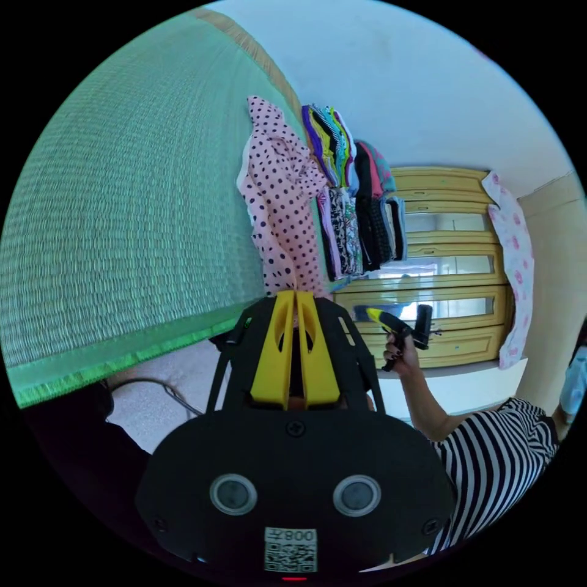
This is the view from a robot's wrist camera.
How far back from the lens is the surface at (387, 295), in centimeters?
About 149 centimeters
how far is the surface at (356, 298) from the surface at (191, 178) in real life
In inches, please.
About 63 inches
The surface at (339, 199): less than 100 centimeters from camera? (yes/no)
Yes
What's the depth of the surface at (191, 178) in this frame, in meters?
About 0.16 meters
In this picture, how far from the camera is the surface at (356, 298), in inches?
About 63 inches
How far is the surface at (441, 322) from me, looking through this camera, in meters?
About 1.30 meters
